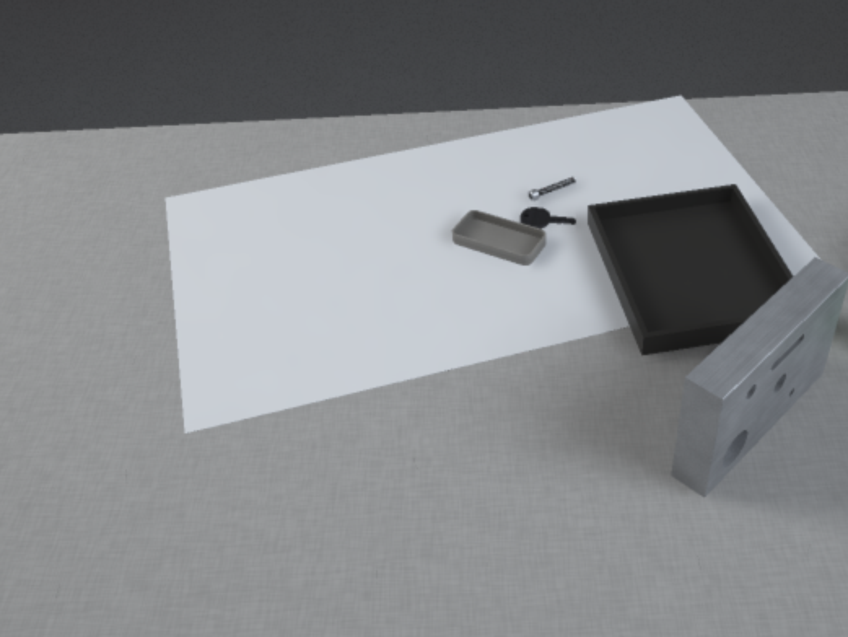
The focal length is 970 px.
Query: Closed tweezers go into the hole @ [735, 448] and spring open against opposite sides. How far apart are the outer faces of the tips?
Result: ~1.0 inches
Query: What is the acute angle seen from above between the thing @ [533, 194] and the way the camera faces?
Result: ~68°
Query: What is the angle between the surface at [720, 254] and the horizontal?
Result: ~0°
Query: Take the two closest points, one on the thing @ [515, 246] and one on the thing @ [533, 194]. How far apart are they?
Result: ~1.5 inches
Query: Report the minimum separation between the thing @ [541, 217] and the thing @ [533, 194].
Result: ~0.4 inches
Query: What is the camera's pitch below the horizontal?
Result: ~43°
